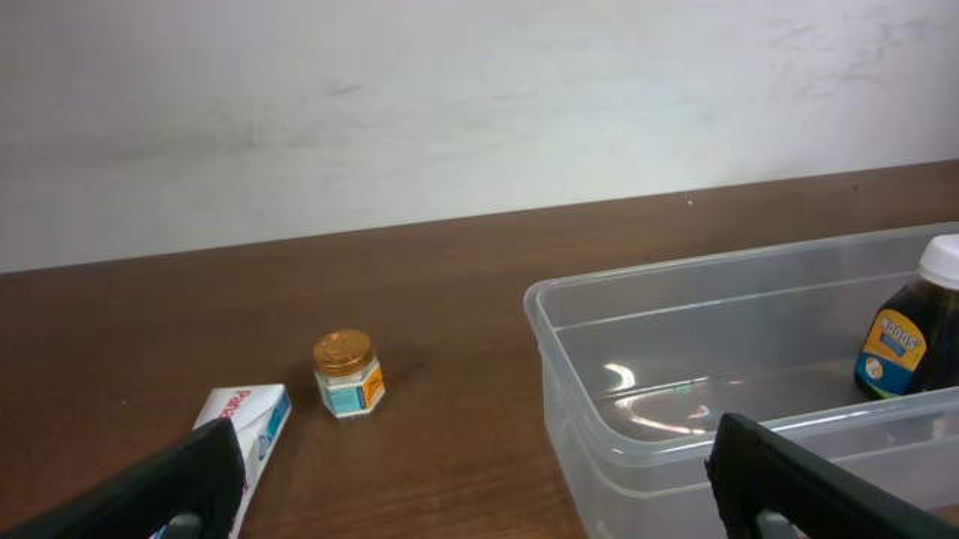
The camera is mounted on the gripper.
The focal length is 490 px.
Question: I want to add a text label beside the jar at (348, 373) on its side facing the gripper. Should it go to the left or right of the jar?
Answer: right

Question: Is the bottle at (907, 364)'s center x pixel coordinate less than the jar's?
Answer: no

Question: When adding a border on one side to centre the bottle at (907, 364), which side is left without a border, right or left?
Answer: left

